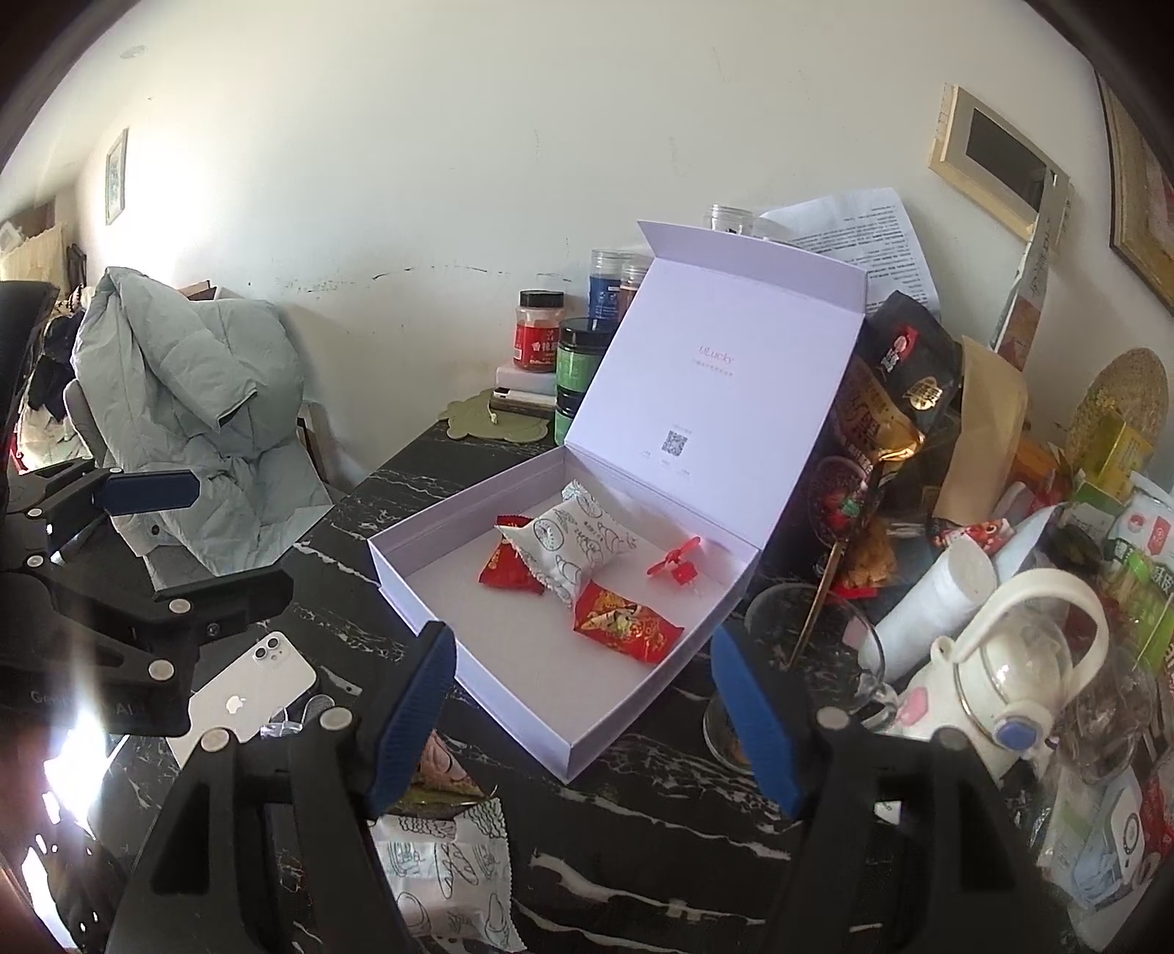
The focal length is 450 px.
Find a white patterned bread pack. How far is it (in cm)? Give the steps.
Location: (564, 544)
Endpoints: (531, 572), (600, 504)
Size in the image = √((600 - 531)² + (572 - 504)²) = 97 px
Real size ≈ 8.0 cm
Depth = focal length × real size / size in the image = 450 × 8.0 / 97 = 37.1 cm
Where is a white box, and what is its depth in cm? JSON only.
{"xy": [727, 356], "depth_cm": 37.0}
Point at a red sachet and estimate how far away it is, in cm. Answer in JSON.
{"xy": [613, 621], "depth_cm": 32.0}
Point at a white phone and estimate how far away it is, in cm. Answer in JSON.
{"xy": [266, 677], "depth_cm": 26.2}
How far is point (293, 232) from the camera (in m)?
0.629
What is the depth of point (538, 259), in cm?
55.9
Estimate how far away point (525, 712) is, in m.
0.230
